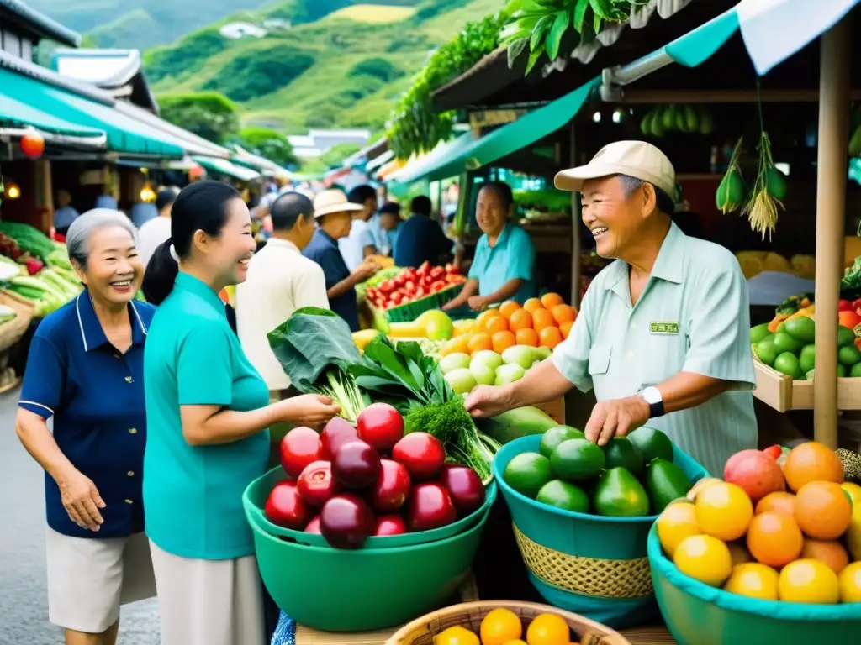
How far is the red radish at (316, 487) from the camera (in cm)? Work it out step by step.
Edges: (317, 460), (317, 509)
Physical size ≈ 11.1 cm
Apparent size = 509 - 460 = 49 px
Focal length ≈ 850 px
Depth = focal length · physical size / apparent size = 850 · 11.1 / 49 = 192.6 cm
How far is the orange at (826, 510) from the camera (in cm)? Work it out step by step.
Edges: (822, 481), (822, 540)
Physical size ≈ 10.8 cm
Apparent size = 540 - 481 = 59 px
Depth = focal length · physical size / apparent size = 850 · 10.8 / 59 = 155.6 cm
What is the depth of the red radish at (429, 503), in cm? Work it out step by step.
Edges: (428, 481), (428, 530)
Physical size ≈ 11.0 cm
Apparent size = 530 - 481 = 49 px
Depth = focal length · physical size / apparent size = 850 · 11.0 / 49 = 190.8 cm
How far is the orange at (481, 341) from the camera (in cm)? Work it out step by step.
Edges: (467, 345), (491, 340)
Physical size ≈ 12.9 cm
Apparent size = √((491 - 467)² + (345 - 340)²) = 25 px
Depth = focal length · physical size / apparent size = 850 · 12.9 / 25 = 438.6 cm
